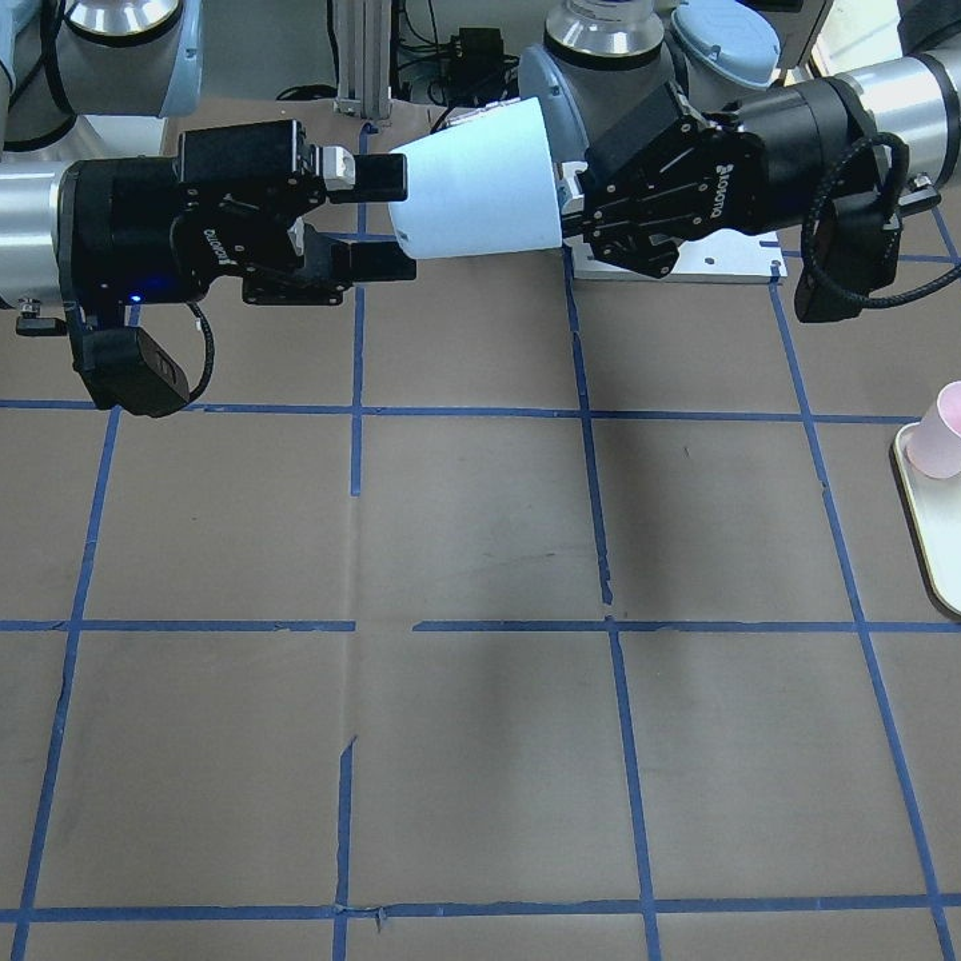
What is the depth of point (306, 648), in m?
0.839
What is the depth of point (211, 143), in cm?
42.7
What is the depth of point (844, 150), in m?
0.499
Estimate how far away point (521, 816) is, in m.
0.775
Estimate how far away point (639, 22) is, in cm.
87.7
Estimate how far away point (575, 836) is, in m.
0.769
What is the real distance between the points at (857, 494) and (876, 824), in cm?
32.5
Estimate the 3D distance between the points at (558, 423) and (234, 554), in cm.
35.9
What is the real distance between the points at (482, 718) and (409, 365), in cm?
38.8
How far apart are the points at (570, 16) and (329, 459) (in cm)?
48.5
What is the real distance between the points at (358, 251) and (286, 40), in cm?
204.0
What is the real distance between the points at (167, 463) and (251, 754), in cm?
30.8
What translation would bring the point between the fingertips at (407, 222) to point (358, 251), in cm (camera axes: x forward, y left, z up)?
4.5, 2.9, -0.4
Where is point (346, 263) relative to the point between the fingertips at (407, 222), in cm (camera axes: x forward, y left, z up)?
4.5, 3.6, -1.1
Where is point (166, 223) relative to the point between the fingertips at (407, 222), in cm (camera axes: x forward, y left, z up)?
-3.1, 11.9, -1.0
